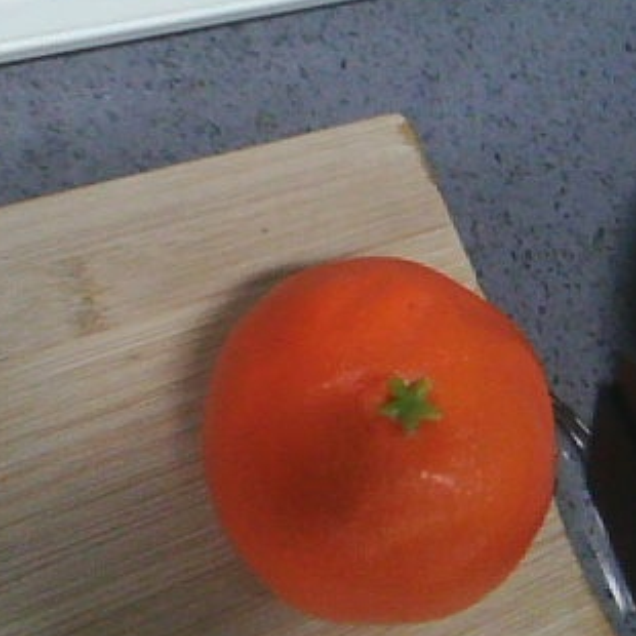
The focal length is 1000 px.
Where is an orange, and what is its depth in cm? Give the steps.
Position in the image: (378, 425)
Endpoints: (378, 257), (378, 622)
Apparent span = 622 - 257 = 365 px
Real span ≈ 6.8 cm
Distance = focal length * real span / apparent span = 1000 * 6.8 / 365 = 18.6 cm
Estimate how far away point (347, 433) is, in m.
0.181
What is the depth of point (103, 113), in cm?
26.1
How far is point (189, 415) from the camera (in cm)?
22.4
